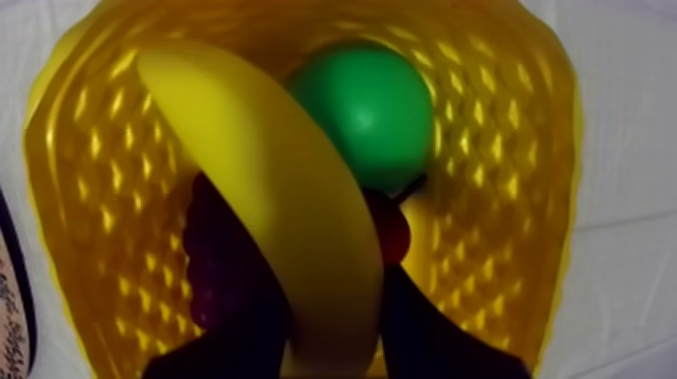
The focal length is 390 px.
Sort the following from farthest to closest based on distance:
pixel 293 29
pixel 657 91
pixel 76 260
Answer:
pixel 657 91 → pixel 293 29 → pixel 76 260

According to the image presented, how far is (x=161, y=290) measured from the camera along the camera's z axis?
158 mm

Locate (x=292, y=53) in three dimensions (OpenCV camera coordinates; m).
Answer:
(-0.028, -0.067, 0.182)

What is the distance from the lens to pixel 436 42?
6.22 inches

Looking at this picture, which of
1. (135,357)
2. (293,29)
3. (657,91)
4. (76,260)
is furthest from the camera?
(657,91)

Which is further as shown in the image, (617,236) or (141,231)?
(617,236)

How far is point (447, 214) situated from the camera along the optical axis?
8.08 inches

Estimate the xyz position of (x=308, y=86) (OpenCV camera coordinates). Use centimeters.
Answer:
(-1.7, -4.3, 15.6)

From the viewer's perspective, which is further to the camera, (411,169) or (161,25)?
(411,169)

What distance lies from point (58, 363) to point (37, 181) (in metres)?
0.227

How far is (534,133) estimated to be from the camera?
0.454ft

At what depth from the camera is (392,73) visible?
0.492ft

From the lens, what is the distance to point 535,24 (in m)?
0.105

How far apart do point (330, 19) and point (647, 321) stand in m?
0.390

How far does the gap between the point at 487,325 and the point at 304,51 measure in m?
0.163

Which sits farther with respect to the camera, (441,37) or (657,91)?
(657,91)

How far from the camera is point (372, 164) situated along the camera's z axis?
16.1 centimetres

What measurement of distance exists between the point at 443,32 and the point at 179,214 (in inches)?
5.70

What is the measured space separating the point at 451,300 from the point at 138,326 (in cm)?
16.1

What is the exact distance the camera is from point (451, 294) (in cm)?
20.9

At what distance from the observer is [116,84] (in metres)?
0.120

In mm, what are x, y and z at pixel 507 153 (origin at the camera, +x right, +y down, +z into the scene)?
(66, -16, 156)

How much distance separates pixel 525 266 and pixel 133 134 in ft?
0.565
